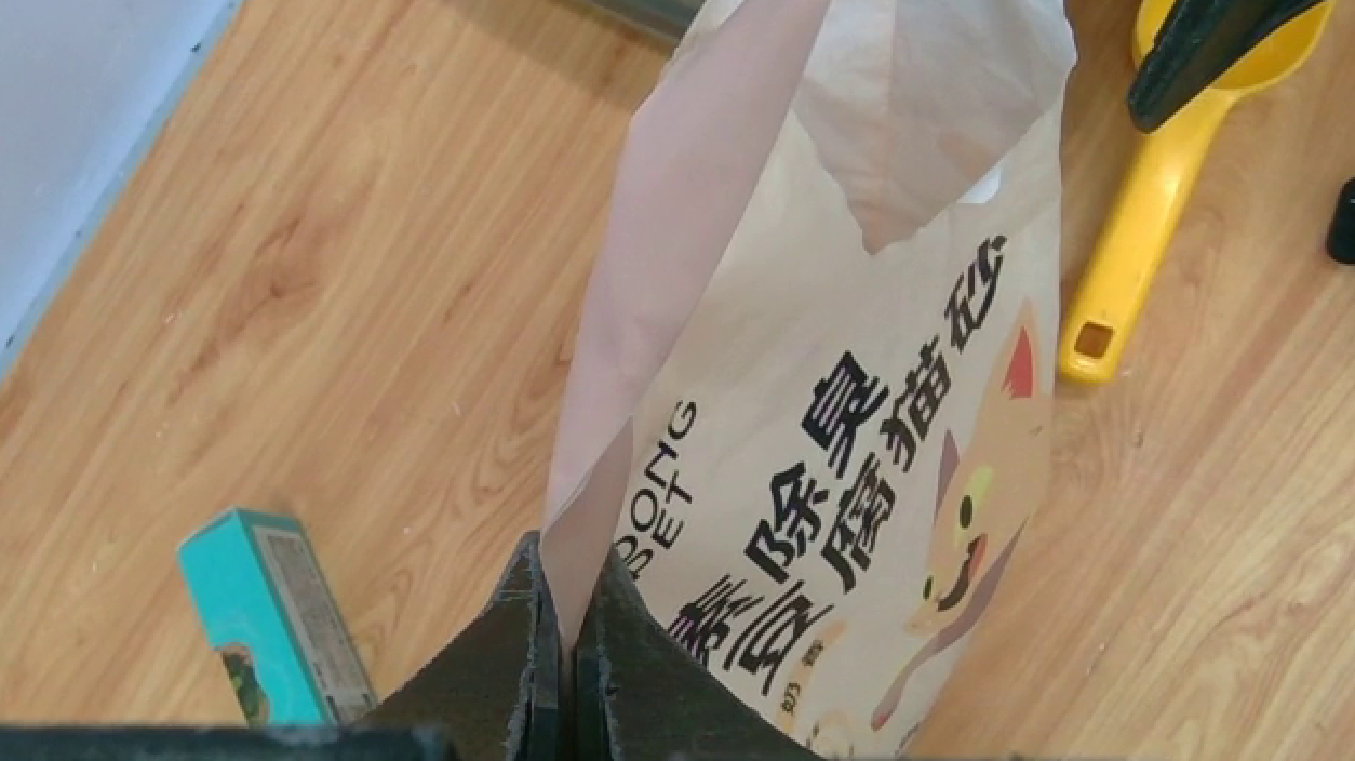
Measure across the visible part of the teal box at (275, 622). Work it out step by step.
Real span ≈ 5.7 cm
Opposite edges: (215, 649), (331, 598)
Apparent span = √((331 - 215)² + (649 - 598)²) = 127 px
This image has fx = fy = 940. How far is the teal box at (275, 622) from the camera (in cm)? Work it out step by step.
Depth = focal length · real span / apparent span = 940 · 5.7 / 127 = 42.2 cm
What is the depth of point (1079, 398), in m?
0.366
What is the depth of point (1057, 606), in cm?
35.3
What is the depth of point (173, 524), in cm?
51.1
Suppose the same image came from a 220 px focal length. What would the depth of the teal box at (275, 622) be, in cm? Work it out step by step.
Depth = focal length · real span / apparent span = 220 · 5.7 / 127 = 9.9 cm
